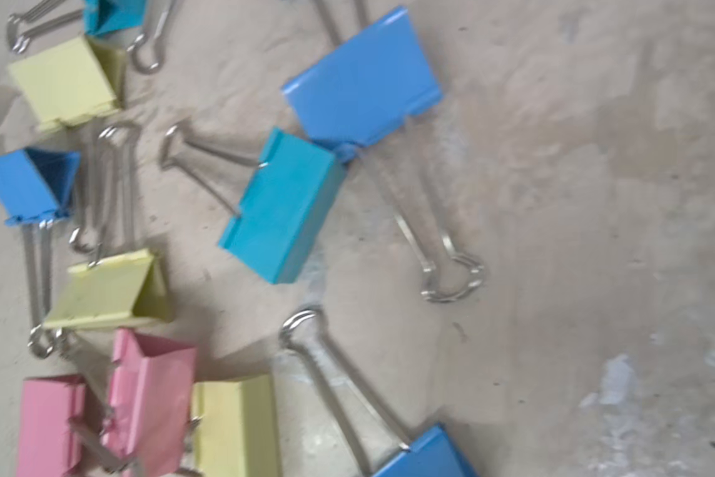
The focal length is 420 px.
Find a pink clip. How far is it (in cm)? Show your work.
Pixel: (155, 362)
Endpoints: (109, 400), (189, 410)
Size in pixels = sqrt((189 - 109)^2 + (410 - 400)^2) = 81 px
Physical size ≈ 3.0 cm
Depth = focal length * physical size / size in pixels = 420 * 3.0 / 81 = 15.6 cm
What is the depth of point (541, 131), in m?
0.158
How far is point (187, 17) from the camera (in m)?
0.213
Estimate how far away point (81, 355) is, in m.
0.216
